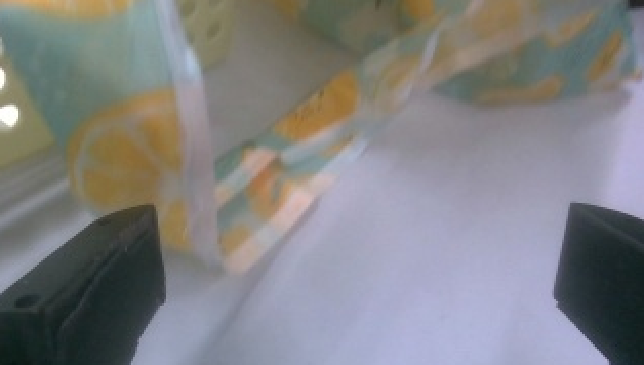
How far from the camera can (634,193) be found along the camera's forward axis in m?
0.23

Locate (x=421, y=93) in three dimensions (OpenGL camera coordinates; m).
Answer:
(0.053, 0.047, -0.240)

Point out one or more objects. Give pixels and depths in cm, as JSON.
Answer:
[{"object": "bag", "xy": [128, 142], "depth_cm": 11.4}]

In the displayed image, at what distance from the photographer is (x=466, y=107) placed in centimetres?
24.2

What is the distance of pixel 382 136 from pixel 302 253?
0.256ft

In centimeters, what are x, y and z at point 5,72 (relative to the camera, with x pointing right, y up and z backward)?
(-9.6, 3.3, -13.4)

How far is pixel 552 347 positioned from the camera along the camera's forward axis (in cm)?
16.2

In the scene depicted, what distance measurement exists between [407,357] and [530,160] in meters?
0.13

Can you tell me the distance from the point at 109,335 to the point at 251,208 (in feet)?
0.34

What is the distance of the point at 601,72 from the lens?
0.902 ft

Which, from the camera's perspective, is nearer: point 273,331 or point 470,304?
point 273,331

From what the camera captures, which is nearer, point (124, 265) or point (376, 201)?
point (124, 265)

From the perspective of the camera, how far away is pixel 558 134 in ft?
0.81

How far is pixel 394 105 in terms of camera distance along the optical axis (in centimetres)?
22.4

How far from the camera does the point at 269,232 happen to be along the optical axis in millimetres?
167

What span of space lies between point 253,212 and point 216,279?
3.1 centimetres

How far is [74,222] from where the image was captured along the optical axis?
0.501 feet

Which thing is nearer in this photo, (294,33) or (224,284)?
(224,284)
